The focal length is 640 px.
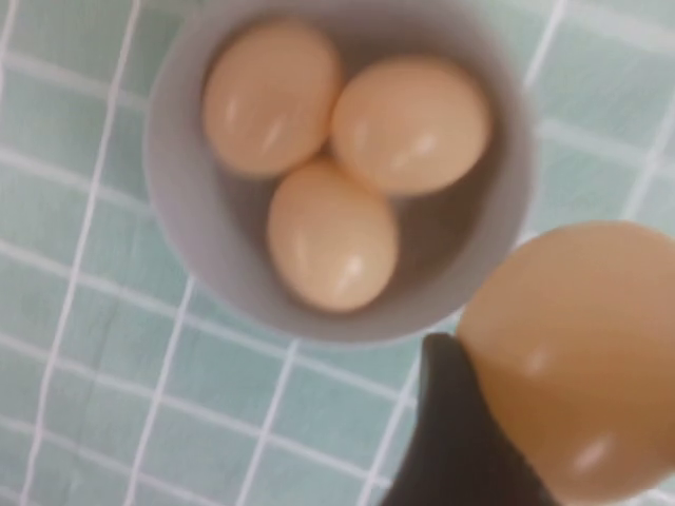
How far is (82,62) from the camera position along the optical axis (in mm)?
251

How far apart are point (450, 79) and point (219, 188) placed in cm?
9.1

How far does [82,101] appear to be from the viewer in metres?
0.255

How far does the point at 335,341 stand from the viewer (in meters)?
0.213

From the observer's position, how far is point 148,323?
10.70 inches

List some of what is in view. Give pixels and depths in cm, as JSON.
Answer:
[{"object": "held egg", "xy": [579, 349], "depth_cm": 10.1}, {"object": "bowl", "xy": [174, 158], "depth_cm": 21.8}]

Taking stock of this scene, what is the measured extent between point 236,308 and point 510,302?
12.2 cm

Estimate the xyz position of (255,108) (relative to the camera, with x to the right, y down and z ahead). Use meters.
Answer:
(-0.023, -0.049, 0.205)

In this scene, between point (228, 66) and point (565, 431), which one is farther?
point (228, 66)

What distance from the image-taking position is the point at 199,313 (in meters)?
0.267

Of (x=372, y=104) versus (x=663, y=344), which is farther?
(x=372, y=104)

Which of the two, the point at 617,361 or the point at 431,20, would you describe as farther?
the point at 431,20

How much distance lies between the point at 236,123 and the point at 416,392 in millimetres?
127

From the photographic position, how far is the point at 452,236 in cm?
23.5

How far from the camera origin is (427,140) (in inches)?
7.70

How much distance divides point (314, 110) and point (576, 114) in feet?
0.306

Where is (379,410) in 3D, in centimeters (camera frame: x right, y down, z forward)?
(2.1, 6.2, 26.2)

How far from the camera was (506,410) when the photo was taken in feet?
0.343
